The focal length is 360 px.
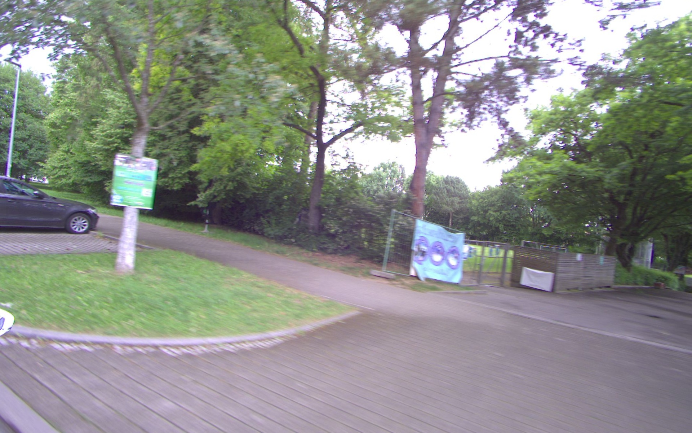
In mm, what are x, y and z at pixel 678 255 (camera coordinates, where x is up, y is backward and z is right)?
(-2360, -29991, 27871)

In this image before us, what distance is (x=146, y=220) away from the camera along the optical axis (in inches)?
638

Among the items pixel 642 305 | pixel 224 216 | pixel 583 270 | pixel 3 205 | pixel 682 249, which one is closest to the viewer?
pixel 3 205

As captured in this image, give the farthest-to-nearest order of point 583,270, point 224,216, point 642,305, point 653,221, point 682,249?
point 682,249 > point 653,221 > point 224,216 > point 583,270 > point 642,305

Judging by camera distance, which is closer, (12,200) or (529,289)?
(12,200)

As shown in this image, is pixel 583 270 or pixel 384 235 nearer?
pixel 384 235

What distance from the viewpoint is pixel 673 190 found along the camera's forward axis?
20.2 meters

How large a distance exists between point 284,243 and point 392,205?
5137mm

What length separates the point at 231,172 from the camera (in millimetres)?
16018

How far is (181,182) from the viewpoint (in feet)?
51.6

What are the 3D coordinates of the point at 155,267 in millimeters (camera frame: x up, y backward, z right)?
(-704, -6256, -3372)

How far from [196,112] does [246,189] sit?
34.3ft

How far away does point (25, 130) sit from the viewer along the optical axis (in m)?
54.5

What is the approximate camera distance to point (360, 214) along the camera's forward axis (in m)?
13.0

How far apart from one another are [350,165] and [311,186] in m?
4.47

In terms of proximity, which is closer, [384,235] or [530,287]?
[384,235]

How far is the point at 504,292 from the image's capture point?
12.6 meters

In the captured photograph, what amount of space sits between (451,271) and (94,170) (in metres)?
21.1

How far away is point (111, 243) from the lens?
31.4ft

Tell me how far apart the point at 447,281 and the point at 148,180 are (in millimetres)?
9229

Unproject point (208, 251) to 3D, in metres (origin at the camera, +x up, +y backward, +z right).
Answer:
(-0.69, -10.02, -3.93)

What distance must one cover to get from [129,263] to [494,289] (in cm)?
1218

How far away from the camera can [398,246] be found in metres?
11.9
